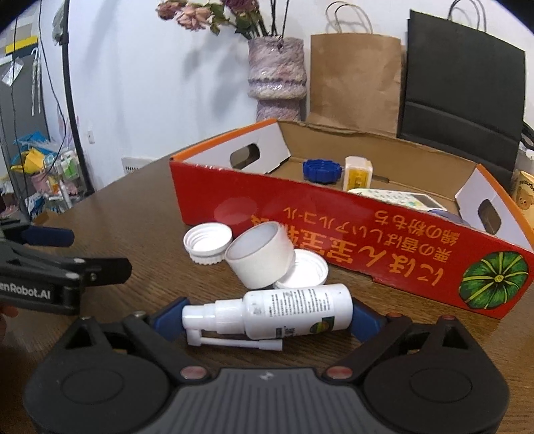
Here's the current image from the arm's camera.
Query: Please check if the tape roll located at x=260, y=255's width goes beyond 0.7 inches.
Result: Yes.
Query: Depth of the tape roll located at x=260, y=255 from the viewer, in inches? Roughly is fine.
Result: 6 inches.
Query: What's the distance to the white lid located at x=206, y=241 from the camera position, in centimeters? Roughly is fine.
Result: 20 centimeters.
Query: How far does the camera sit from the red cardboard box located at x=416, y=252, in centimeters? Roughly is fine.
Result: 14 centimeters.
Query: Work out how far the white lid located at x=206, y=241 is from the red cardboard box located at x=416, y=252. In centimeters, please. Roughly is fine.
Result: 16 centimeters.
